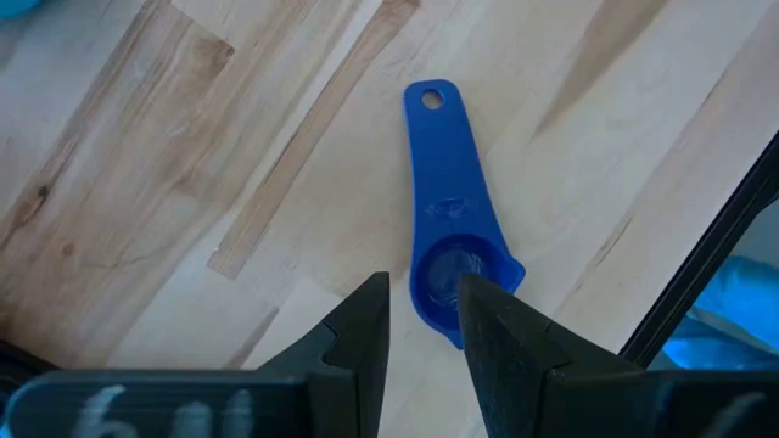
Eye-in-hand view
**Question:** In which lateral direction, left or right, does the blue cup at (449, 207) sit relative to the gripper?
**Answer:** Right for the blue cup at (449, 207).

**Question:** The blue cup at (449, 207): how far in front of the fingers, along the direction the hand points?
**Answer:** 8.7 centimetres forward.

